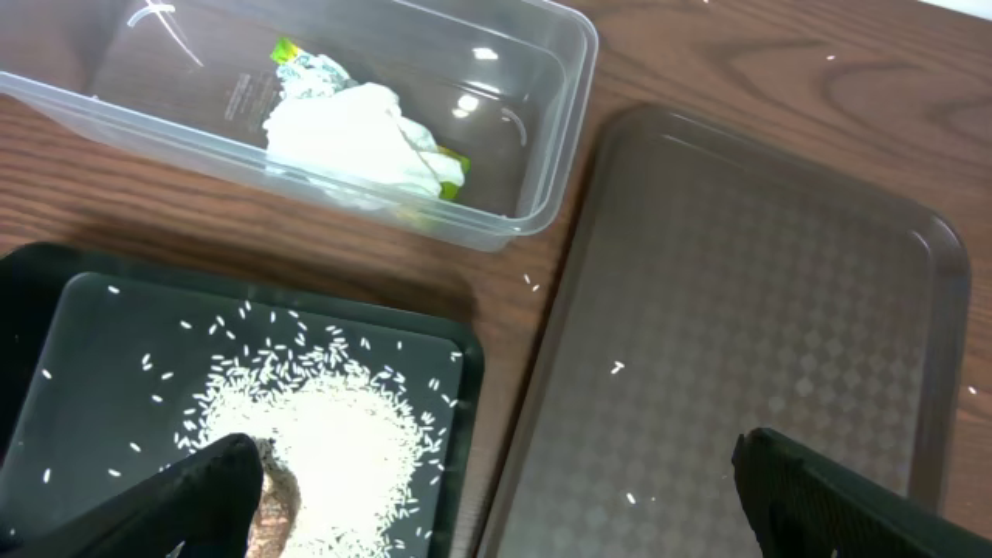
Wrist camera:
Question: The black tray at column 90, row 411: how far in front of the fingers, along the direction the hand points in inches?
Answer: 6.3 inches

Question: Does the end effector need a leftward or rightward shift to align with the black tray at column 90, row 411?
Answer: left

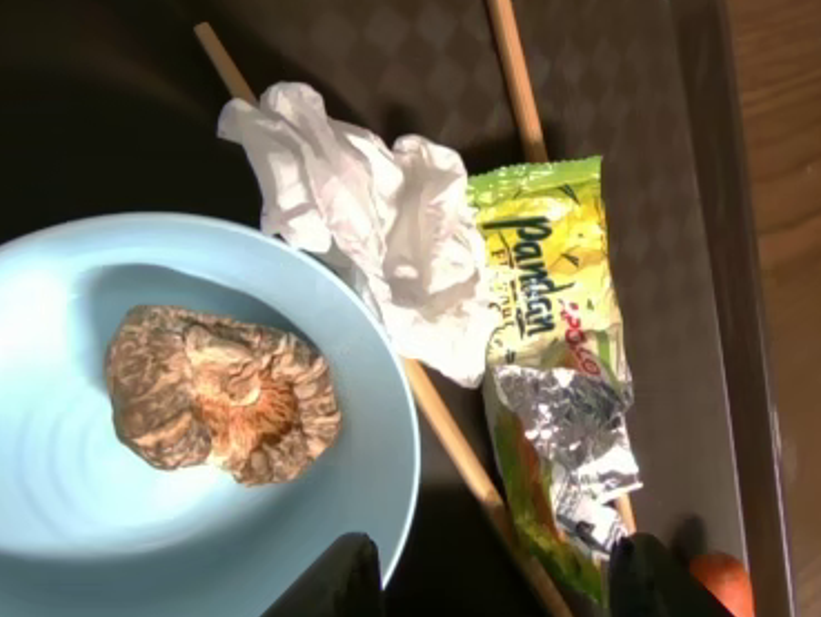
Question: The white tissue at column 368, row 203: how far in front of the fingers, along the direction the hand points in inches?
Answer: 3.6 inches

Question: Does the end effector need a leftward or rightward shift to align with the brown tray at column 1, row 103?
Answer: left

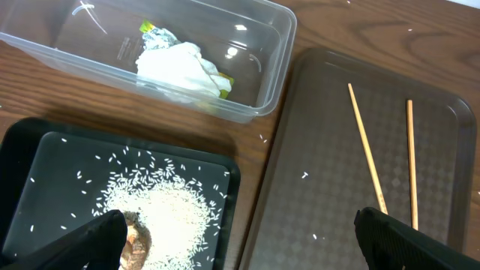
Question: The black tray at column 50, row 149: how far in front of the fingers, along the direction the hand points in inches?
Answer: 7.9 inches

Question: Does the end effector need a leftward or rightward shift to align with the black tray at column 50, row 149?
Answer: left

